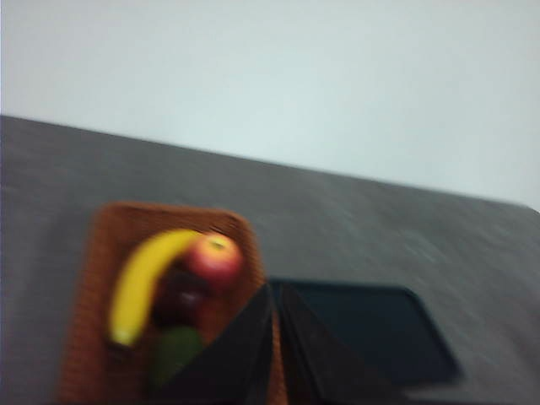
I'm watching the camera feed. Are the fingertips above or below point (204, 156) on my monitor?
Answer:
Below
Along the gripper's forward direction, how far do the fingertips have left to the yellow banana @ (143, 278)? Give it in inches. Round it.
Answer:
10 inches
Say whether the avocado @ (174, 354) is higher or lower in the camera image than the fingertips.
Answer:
Lower
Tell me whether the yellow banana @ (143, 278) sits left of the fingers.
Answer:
Yes
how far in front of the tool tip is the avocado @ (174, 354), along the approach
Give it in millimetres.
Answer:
173 millimetres
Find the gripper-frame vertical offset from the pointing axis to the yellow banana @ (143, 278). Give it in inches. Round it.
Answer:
Down: 6 inches
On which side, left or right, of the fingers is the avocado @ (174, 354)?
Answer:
Left
